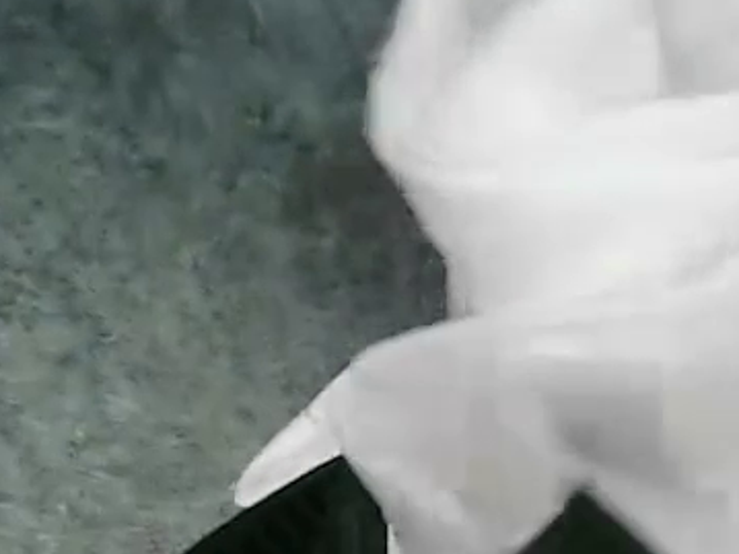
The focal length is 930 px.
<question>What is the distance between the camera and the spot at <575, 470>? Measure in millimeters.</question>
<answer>128</answer>
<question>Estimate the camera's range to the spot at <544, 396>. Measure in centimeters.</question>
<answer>12.4</answer>
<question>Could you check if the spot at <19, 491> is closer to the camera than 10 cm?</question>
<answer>no</answer>
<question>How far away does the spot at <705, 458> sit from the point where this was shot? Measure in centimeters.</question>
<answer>12.7</answer>
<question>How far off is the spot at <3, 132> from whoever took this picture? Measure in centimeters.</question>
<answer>12.7</answer>
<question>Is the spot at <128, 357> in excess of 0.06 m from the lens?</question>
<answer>yes</answer>
